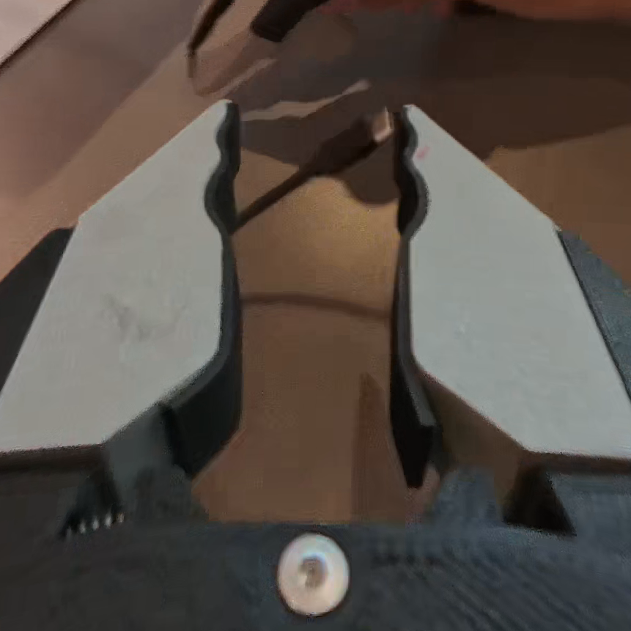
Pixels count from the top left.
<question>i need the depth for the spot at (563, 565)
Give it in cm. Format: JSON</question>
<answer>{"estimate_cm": 5.8}</answer>
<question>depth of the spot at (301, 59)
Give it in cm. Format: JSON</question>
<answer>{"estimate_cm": 27.9}</answer>
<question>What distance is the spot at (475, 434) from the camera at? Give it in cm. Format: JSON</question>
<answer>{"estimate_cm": 7.2}</answer>
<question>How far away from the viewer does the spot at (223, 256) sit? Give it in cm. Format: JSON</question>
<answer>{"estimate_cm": 9.1}</answer>
